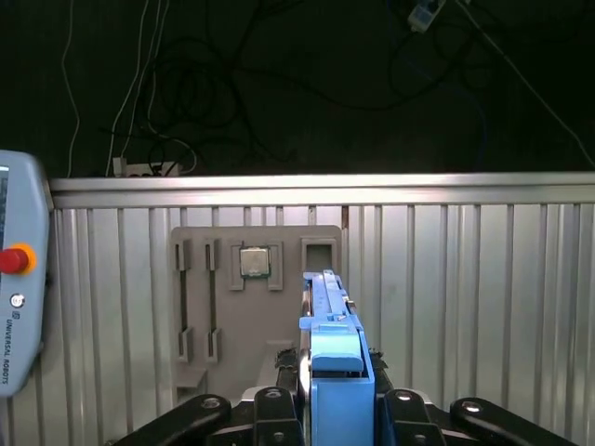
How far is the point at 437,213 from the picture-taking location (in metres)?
0.45

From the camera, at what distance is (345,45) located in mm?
1237

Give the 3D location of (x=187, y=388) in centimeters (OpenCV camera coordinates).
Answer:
(-13.0, 19.0, 43.1)

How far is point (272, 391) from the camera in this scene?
0.367 feet

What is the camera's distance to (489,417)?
0.10 meters

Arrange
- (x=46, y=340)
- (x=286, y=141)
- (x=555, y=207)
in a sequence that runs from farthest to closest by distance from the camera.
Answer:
1. (x=286, y=141)
2. (x=46, y=340)
3. (x=555, y=207)

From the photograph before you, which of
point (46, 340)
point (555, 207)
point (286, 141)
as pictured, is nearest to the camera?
point (555, 207)

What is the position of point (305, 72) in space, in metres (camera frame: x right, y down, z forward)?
(0.028, -0.530, 1.249)

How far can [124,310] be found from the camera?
0.47 metres

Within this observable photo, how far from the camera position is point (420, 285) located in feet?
1.48

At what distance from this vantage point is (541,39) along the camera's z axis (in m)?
1.22

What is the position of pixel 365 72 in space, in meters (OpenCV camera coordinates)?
(0.233, -0.525, 1.243)

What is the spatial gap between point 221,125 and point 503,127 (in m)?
0.97

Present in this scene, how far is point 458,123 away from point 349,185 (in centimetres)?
99.3

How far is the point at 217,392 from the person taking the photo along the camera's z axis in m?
0.46

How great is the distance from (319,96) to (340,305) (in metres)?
1.19

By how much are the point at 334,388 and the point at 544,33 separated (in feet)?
5.03

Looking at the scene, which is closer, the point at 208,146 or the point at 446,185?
the point at 446,185

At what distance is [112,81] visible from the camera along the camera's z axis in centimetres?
128.7

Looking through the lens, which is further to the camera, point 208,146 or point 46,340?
point 208,146

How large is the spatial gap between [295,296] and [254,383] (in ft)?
0.40

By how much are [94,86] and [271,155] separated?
68.0 cm
